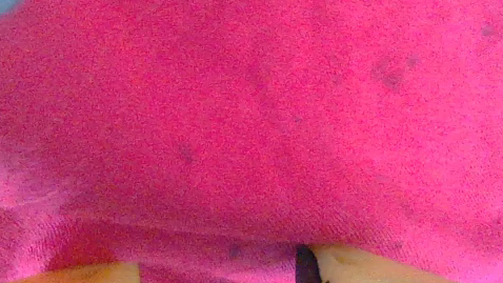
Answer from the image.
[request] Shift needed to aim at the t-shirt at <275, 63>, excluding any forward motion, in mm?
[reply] Right by 12 millimeters / up by 44 millimeters.
